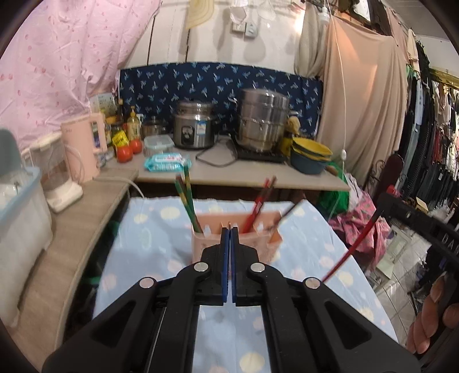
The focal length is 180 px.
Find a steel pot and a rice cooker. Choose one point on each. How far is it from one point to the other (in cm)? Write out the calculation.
Steel pot: at (264, 123), depth ≈ 82.0 cm
Rice cooker: at (194, 129), depth ≈ 87.1 cm
Offset across the image ≈ 35.6 cm
Depth offset = 87.1 − 82.0 = 5.1 cm
Straight-line distance = √(offset across the image² + depth offset²) = √(35.6² + 5.1²) = 36.0 cm
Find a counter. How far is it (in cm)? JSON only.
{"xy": [258, 175], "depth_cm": 78.6}
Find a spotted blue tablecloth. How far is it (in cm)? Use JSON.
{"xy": [149, 229], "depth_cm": 44.0}
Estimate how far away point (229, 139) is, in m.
1.228
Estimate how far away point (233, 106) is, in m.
1.114
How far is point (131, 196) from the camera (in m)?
0.602
